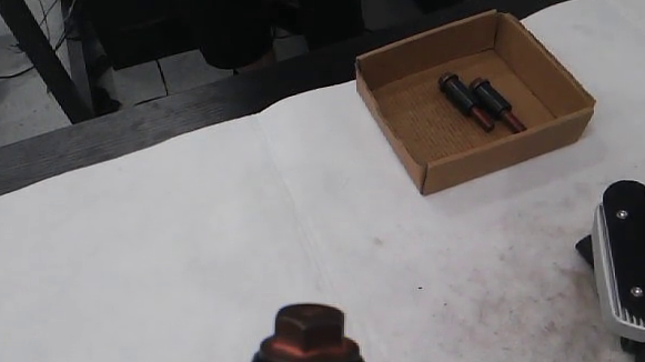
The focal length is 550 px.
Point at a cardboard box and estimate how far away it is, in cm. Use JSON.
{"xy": [496, 158], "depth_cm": 46.4}
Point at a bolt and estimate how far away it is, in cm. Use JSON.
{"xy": [308, 328], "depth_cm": 10.6}
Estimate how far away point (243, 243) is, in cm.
46.9
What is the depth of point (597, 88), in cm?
52.1
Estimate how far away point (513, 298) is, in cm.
41.4
